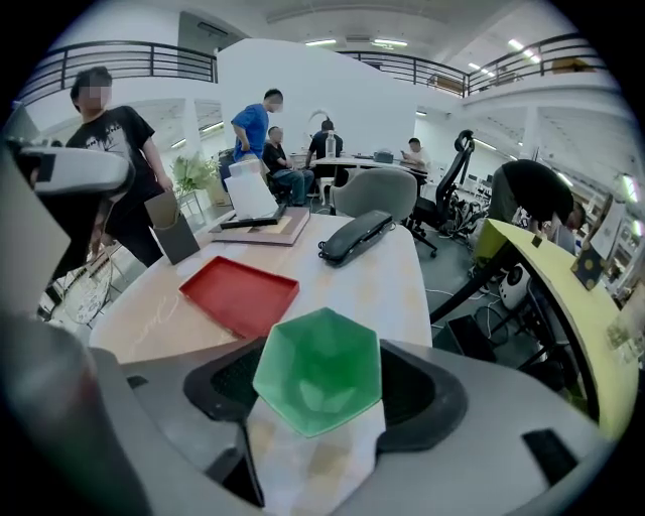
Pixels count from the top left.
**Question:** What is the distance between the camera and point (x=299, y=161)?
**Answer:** 7.4ft from the camera.

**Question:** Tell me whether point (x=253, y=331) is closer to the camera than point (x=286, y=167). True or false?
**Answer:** true

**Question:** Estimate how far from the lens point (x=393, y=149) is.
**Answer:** 7.0ft, roughly.

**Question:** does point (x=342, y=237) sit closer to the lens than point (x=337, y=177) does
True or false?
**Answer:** true

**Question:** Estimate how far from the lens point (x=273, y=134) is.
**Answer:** 5.5ft.

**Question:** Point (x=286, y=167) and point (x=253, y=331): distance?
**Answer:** 7.5ft or so.

